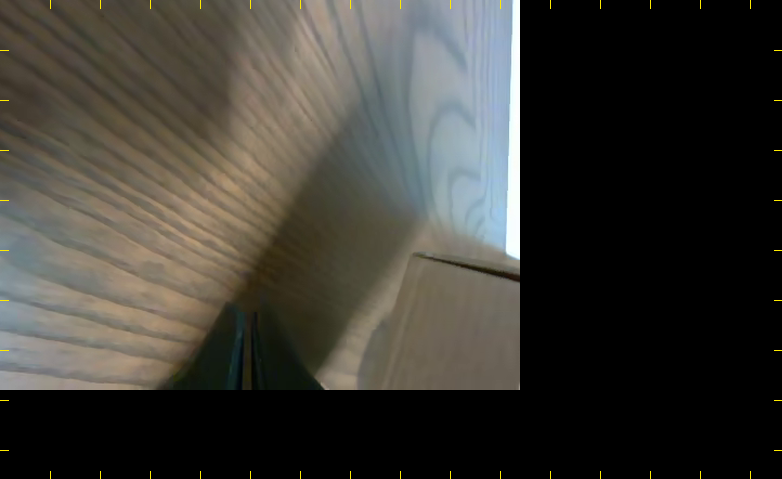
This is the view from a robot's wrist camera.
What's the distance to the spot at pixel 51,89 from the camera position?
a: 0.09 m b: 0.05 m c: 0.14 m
a: 0.09 m
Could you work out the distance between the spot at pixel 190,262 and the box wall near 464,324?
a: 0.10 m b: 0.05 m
a: 0.10 m
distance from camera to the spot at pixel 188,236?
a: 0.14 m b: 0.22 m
a: 0.14 m
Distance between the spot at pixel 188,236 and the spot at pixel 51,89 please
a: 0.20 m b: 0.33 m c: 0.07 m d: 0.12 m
c: 0.07 m
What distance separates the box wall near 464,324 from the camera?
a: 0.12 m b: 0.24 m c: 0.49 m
a: 0.12 m
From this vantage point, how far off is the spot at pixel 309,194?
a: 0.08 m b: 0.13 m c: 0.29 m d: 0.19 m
d: 0.19 m
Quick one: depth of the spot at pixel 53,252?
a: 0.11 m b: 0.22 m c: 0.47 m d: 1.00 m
a: 0.11 m
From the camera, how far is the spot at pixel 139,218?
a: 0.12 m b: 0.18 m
a: 0.12 m
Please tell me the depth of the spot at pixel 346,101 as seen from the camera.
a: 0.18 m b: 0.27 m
a: 0.18 m
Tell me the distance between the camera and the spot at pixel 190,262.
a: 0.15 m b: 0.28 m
a: 0.15 m
